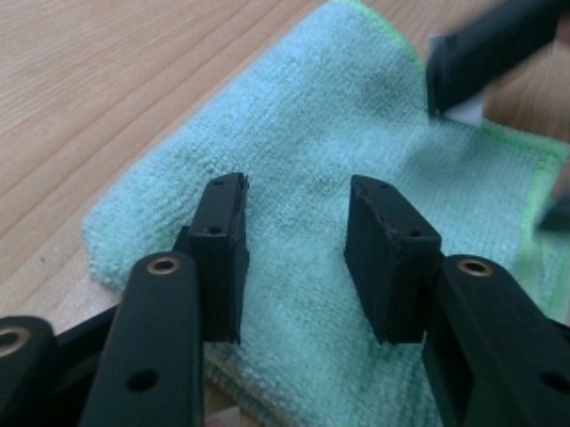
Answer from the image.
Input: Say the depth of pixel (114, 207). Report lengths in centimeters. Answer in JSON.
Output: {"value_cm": 10}
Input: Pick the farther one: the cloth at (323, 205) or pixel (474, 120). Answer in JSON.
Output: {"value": "pixel (474, 120)"}
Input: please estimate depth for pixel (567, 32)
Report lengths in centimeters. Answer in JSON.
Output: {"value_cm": 13}
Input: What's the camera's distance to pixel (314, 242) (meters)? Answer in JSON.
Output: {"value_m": 0.11}
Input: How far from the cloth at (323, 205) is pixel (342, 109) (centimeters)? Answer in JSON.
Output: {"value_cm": 4}
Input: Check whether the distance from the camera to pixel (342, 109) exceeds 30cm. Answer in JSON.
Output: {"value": false}
